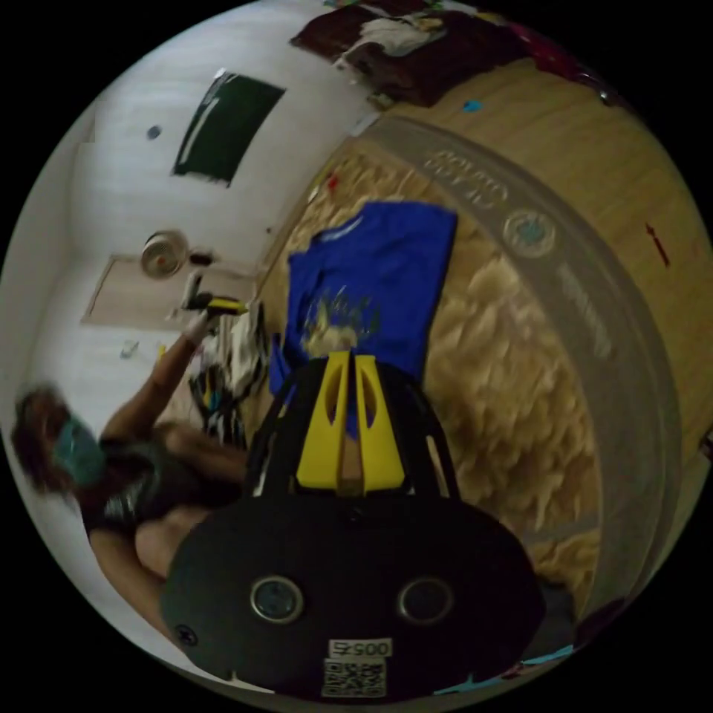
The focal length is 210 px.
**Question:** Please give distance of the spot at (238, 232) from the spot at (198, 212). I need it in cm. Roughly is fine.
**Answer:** 59 centimeters.

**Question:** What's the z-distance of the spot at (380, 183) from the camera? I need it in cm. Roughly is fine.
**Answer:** 42 centimeters.

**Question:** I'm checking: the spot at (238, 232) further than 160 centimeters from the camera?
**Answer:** Yes.

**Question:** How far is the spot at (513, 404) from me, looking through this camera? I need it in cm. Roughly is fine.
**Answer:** 23 centimeters.

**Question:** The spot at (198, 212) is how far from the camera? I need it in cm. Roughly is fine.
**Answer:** 160 centimeters.

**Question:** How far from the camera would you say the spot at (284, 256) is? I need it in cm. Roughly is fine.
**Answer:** 80 centimeters.

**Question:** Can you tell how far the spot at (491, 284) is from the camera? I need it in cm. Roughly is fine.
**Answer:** 26 centimeters.

